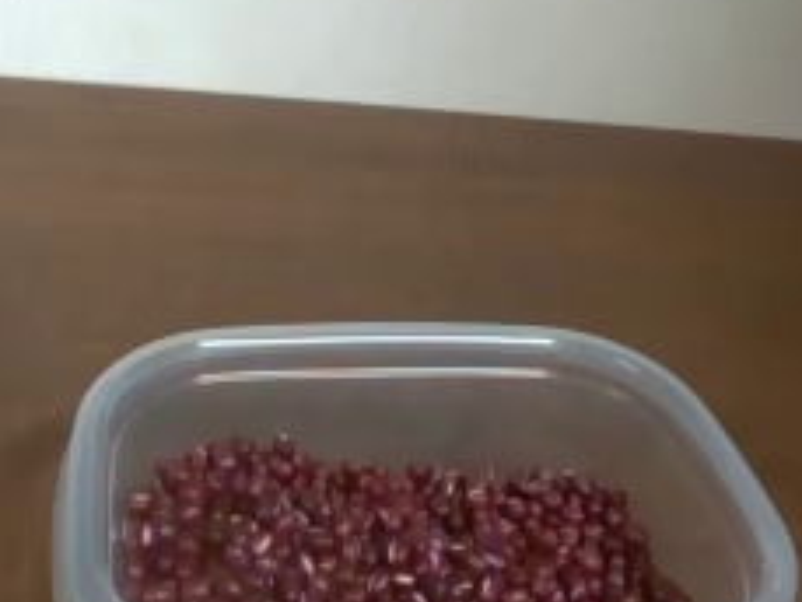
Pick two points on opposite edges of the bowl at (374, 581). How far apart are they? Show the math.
True size ≈ 15.7 cm
Opposite edges: (54, 581), (796, 581)
Apparent size = 796 − 54 = 742 px
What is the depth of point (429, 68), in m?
0.627
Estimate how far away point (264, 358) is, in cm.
29.7
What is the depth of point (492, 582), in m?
0.278
